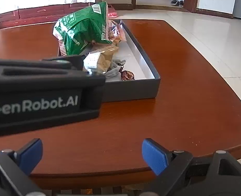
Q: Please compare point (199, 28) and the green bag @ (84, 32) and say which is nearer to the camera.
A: Pretty sure it's the green bag @ (84, 32).
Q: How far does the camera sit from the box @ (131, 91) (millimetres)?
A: Maybe 336mm.
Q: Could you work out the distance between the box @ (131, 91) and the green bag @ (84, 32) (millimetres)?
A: About 154mm.
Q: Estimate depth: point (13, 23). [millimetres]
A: Approximately 1776mm.
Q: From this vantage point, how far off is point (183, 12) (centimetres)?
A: That's 253.0cm.
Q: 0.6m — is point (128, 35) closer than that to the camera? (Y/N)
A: Y
